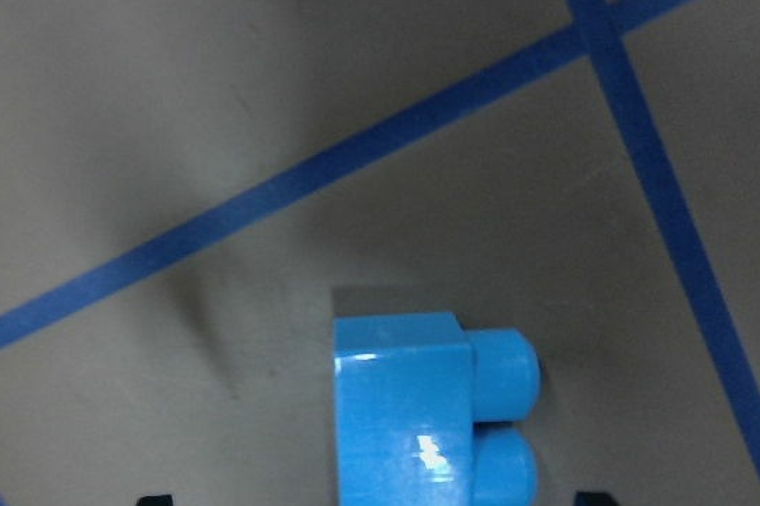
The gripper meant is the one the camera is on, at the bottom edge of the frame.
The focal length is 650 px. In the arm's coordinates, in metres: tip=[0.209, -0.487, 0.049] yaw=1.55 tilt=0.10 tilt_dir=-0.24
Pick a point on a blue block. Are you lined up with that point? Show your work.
Blue block: pixel (417, 378)
Spot straight below the gripper: (373, 461)
Gap right in the image: about 0.011 m
Gap up in the image: about 0.024 m
Image right, in the arm's axes = (cos(yaw), sin(yaw)) = (cos(1.55), sin(1.55)) = (0.021, 1.000)
Image up, in the arm's axes = (-sin(yaw), cos(yaw)) = (-1.000, 0.021)
Move = gap right * image right + gap up * image up = 0.011 * (0.021, 1.000) + 0.024 * (-1.000, 0.021) = (-0.024, 0.012) m
Target = tip + move = (0.209, -0.487) + (-0.024, 0.012) = (0.185, -0.475) m
Distance to move = sqrt((-0.024)^2 + 0.012^2) = 0.027 m
Lined up (within 0.02 m)? 0.027 >= 0.02, so no
